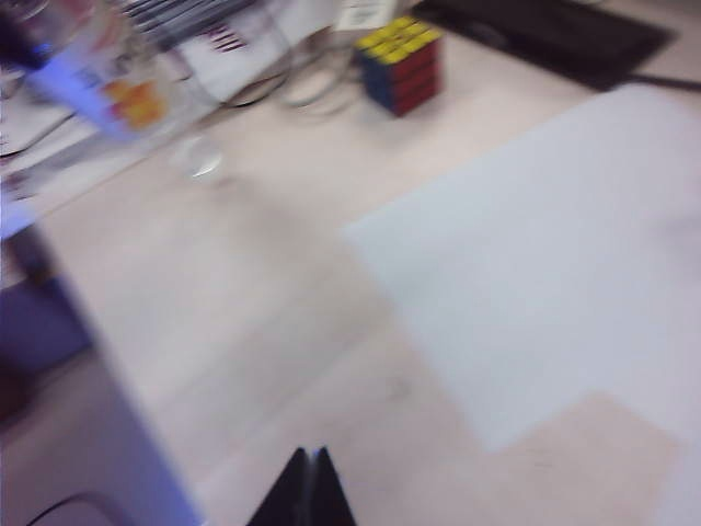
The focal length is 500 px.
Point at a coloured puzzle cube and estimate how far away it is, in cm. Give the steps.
Pixel: (398, 55)
Opposite edges: (383, 27), (424, 101)
Span in pixels = √((424 − 383)² + (101 − 27)²) = 85 px
Real span ≈ 7.8 cm
Depth = focal length × real span ÷ span in pixels = 500 × 7.8 ÷ 85 = 45.9 cm
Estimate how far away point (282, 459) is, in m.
0.309
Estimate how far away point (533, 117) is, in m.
0.448
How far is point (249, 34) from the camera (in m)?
0.568
